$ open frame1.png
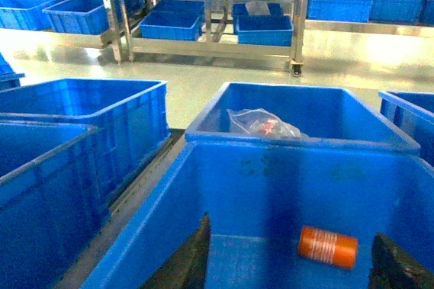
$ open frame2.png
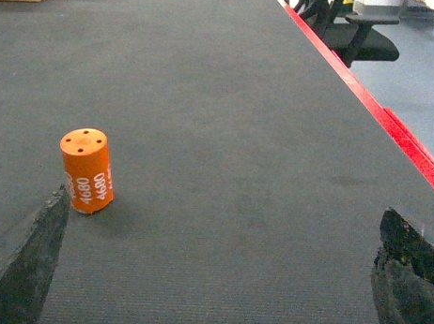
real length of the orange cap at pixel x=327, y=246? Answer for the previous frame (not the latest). About 0.076 m
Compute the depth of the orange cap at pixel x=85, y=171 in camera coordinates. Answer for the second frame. About 0.360 m
